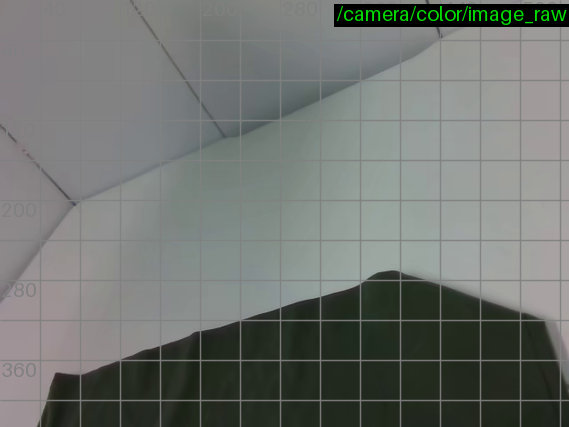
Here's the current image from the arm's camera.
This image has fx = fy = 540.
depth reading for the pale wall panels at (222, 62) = 33.7 inches
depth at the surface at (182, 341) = 21.7 inches
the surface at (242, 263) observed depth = 23.7 inches
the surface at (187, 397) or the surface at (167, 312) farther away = the surface at (167, 312)
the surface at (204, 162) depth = 35.7 inches
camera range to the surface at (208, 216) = 29.3 inches
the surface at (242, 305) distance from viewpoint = 21.4 inches
